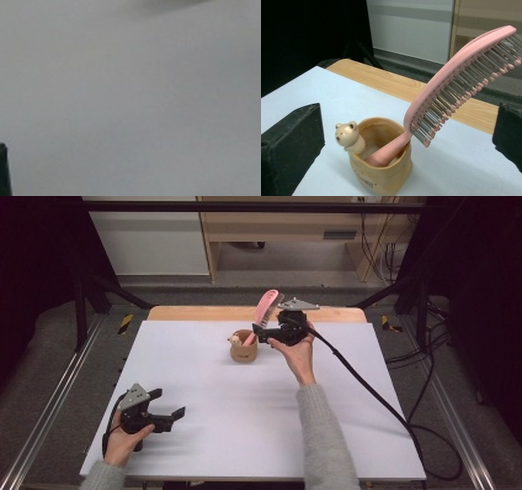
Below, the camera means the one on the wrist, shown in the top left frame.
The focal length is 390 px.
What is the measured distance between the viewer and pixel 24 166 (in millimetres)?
168

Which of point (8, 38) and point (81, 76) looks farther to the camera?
point (8, 38)

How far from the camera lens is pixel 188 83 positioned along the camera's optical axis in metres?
0.219

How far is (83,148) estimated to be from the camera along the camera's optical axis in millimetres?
178

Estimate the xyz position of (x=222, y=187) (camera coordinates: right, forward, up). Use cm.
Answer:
(4.0, 16.5, -3.9)

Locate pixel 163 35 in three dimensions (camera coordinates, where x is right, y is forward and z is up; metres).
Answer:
(0.021, 0.256, 0.040)

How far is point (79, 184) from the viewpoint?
6.40 inches

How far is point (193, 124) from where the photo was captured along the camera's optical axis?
194 millimetres

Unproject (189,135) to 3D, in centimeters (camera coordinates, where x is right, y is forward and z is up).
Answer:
(2.9, 18.8, -1.8)

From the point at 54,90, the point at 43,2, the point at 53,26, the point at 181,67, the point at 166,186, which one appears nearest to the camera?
the point at 166,186

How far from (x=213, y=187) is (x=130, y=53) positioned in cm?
10.4

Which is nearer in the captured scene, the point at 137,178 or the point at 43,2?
the point at 137,178

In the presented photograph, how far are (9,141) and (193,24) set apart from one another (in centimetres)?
15.0

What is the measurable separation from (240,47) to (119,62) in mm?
80

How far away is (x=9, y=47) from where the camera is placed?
0.234 m

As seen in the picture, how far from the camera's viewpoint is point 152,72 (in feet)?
0.736

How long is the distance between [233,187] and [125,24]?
0.457ft

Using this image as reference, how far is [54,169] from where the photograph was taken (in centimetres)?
16.7

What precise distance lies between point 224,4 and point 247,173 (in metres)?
0.161

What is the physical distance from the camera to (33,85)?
20.9cm

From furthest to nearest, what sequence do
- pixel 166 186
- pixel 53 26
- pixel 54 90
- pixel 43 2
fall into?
pixel 43 2 > pixel 53 26 > pixel 54 90 > pixel 166 186

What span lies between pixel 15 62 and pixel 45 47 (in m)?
0.022

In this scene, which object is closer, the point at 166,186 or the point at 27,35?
the point at 166,186
